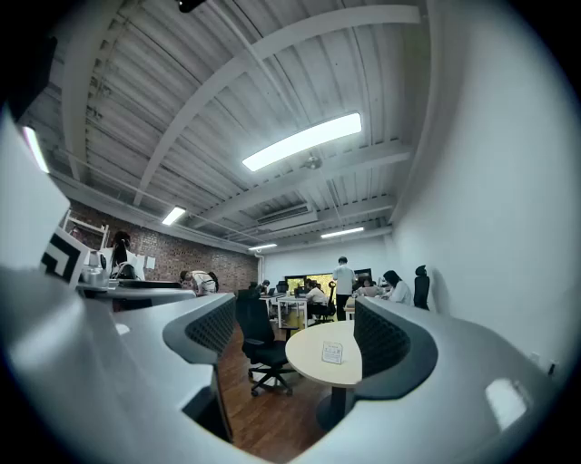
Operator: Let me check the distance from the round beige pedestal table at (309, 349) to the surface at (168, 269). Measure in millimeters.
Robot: 4102 millimeters
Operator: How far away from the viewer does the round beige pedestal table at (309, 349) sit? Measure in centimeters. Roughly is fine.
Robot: 73 centimeters
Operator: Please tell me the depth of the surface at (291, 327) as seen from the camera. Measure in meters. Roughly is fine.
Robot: 1.40 meters
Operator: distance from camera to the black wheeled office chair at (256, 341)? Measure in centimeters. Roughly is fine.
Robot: 102 centimeters
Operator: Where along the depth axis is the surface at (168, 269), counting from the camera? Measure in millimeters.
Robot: 2895 millimeters
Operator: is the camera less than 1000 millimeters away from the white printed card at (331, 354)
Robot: yes
